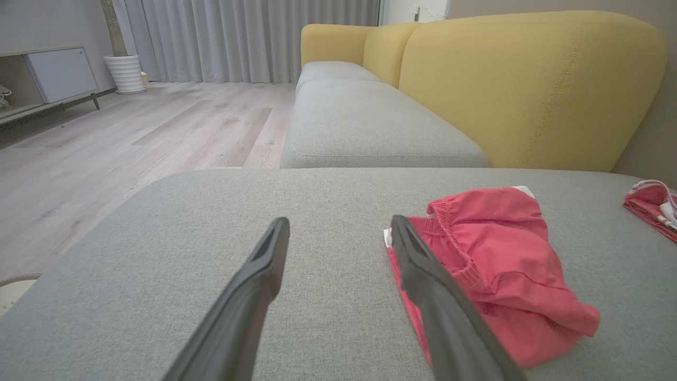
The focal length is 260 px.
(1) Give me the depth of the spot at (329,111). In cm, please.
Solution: 84.7 centimetres
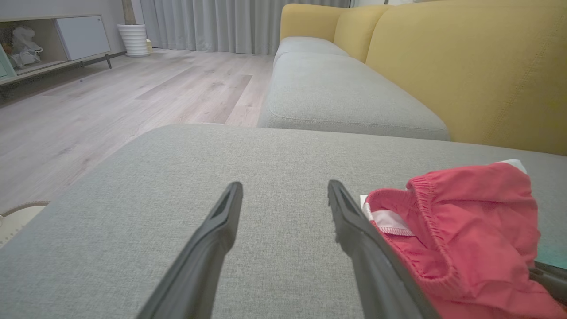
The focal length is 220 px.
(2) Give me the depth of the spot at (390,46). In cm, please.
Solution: 111.3 centimetres
